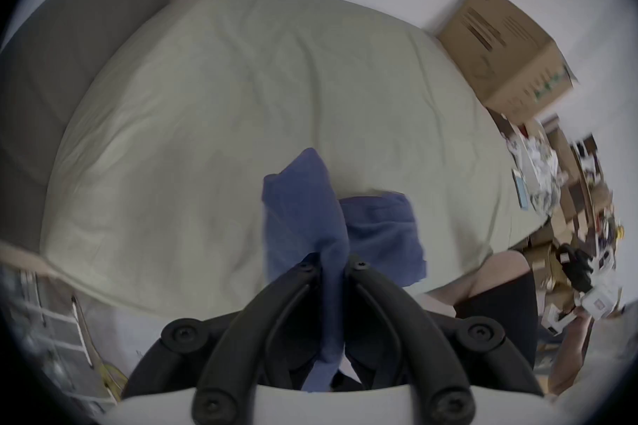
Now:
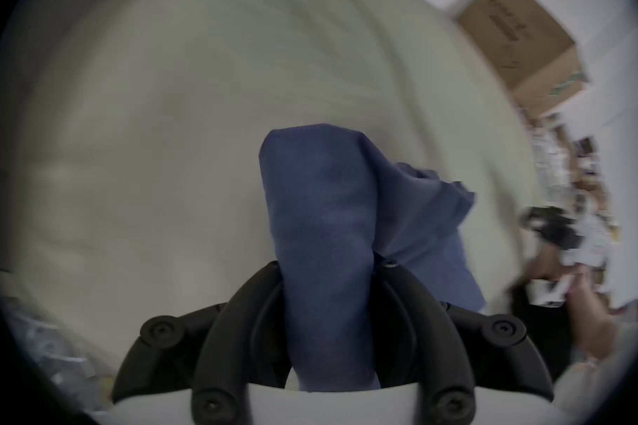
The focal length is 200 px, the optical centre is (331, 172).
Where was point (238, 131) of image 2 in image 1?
[171, 167]
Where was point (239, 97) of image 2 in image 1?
[174, 148]
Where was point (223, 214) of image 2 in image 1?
[161, 207]
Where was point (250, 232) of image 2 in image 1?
[171, 216]
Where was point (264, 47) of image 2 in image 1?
[192, 111]
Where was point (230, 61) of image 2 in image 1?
[172, 125]
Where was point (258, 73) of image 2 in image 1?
[185, 131]
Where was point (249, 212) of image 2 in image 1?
[171, 207]
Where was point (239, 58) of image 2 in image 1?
[177, 122]
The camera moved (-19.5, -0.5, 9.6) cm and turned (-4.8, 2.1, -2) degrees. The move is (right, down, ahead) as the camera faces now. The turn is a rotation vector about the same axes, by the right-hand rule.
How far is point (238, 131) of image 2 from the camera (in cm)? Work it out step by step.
Match in image 1: (171, 167)
Lens distortion: too large to triangulate
Depth ~ 15.6 cm
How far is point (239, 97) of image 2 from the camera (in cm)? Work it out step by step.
Match in image 1: (174, 148)
Lens distortion: too large to triangulate
Depth ~ 16.5 cm
